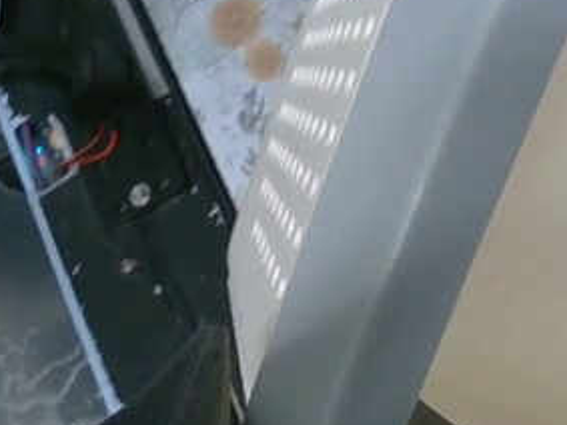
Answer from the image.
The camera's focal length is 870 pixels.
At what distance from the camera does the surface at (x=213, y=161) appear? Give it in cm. It's 60.7 cm away.
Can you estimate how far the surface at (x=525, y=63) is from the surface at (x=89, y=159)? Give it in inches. It comes to 22.3 in.
